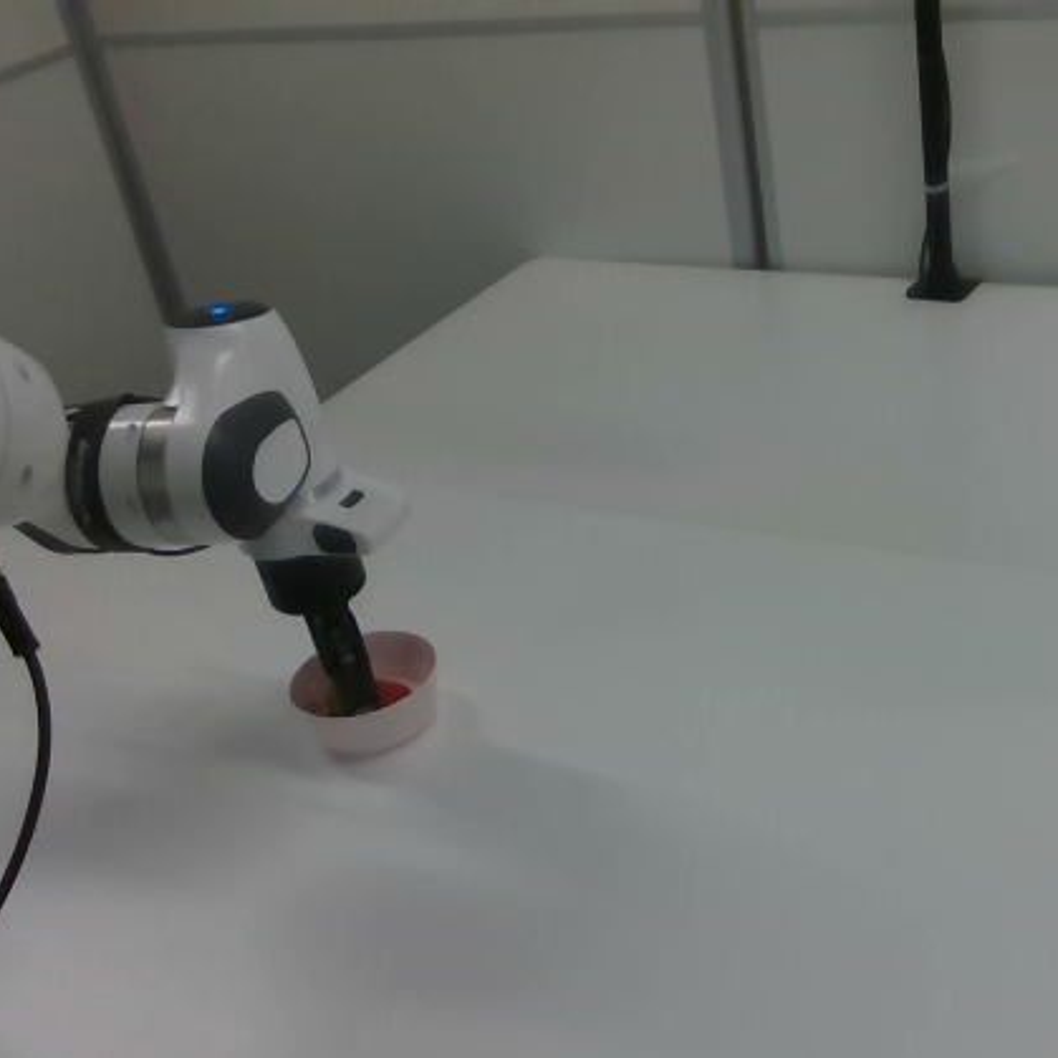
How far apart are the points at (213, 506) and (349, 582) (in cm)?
18.5
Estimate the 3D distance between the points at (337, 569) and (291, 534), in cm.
5.5
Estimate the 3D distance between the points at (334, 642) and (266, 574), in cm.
7.3
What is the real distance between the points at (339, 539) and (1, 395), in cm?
35.5
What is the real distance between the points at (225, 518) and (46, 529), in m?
0.12
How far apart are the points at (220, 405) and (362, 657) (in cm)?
23.4
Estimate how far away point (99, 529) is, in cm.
101.0
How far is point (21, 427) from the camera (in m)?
0.77
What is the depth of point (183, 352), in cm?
102.5
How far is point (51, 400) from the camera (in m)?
0.80
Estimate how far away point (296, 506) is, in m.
1.10
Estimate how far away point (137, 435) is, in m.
0.99
